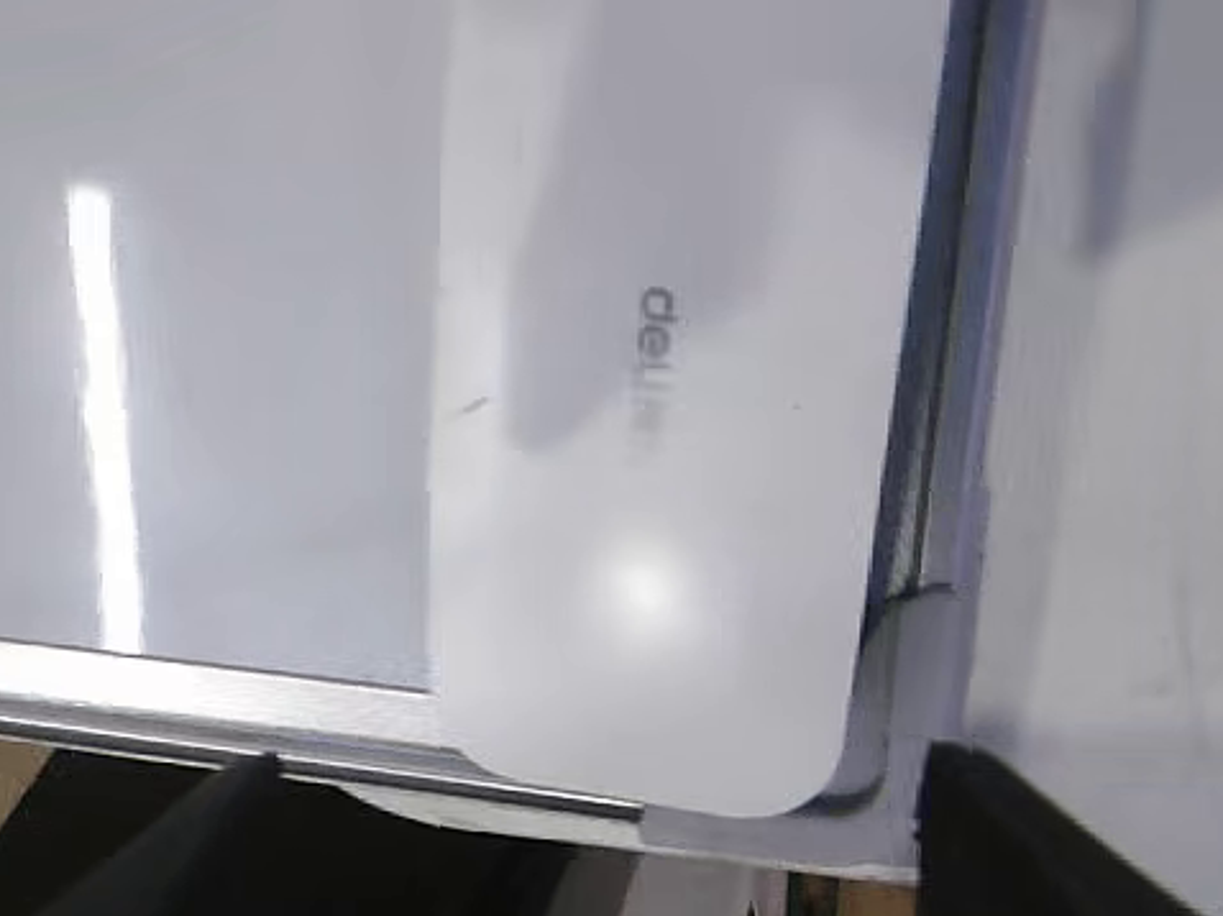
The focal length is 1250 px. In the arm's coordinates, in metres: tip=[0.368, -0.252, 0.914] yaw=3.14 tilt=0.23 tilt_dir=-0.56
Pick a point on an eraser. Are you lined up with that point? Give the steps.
Eraser: pixel (666, 436)
Where the gripper would land: (669, 630)
Offset right in the image ≈ 0.000 m
Offset up in the image ≈ 0.027 m
Image right, in the arm's axes = (cos(yaw), sin(yaw)) = (cos(3.14), sin(3.14)) = (-1.000, 0.002)
Image up, in the arm's axes = (-sin(yaw), cos(yaw)) = (-0.002, -1.000)
Move = offset right × image right + offset up × image up = 0.000 × (-1.000, 0.002) + 0.027 × (-0.002, -1.000) = (0.000, -0.027) m
New position = tip + move = (0.368, -0.252) + (0.000, -0.027) = (0.368, -0.279) m
Length of the move = √(0.000² + (-0.027)²) = 0.027 m
Lined up (within 0.02 m)? 0.027 ≥ 0.02, so no
